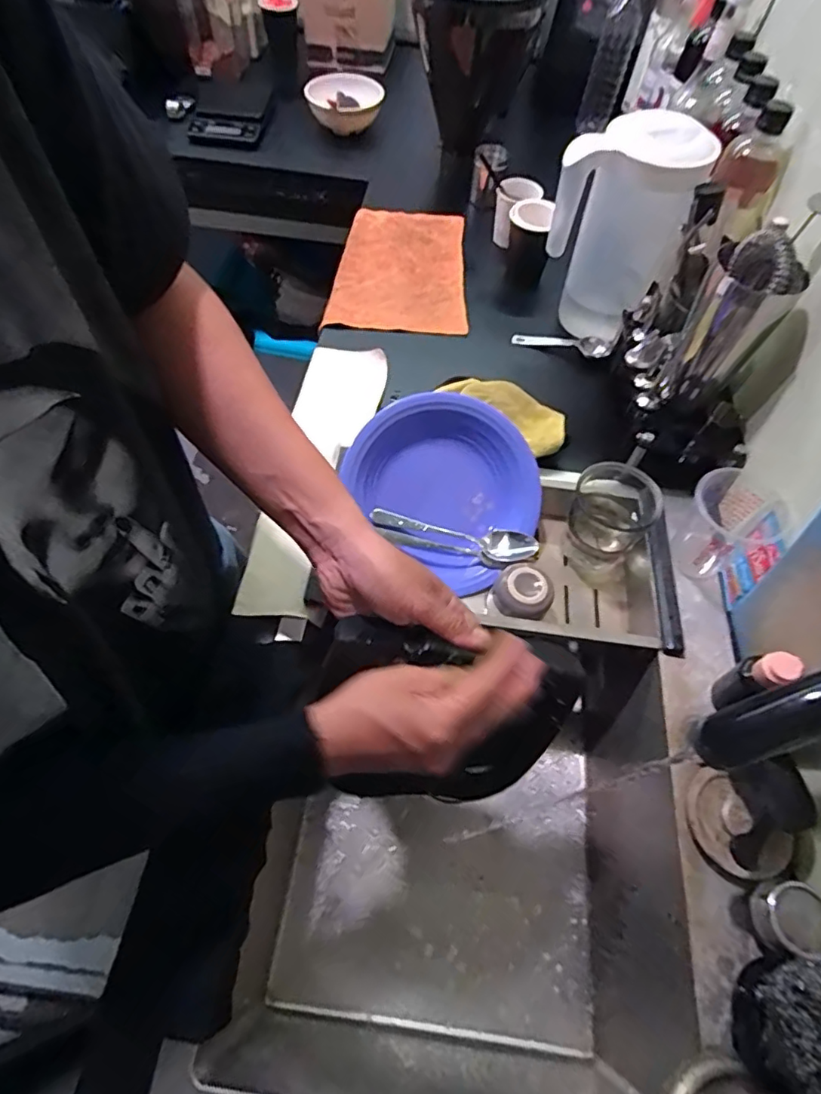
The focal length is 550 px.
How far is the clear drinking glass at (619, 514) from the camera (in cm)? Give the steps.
Opposite edges: (607, 462), (607, 579)
Real span across the view ≈ 13.4 cm
Span in the image = 579 - 462 = 117 px
Distance = focal length × real span / span in the image = 550 × 13.4 / 117 = 63.0 cm
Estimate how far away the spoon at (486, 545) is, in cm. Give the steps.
Opposite edges: (370, 521), (539, 550)
Real span across the view ≈ 19.1 cm
Span in the image = √((539 - 370)² + (550 - 521)²) = 171 px
Distance = focal length × real span / span in the image = 550 × 19.1 / 171 = 61.4 cm
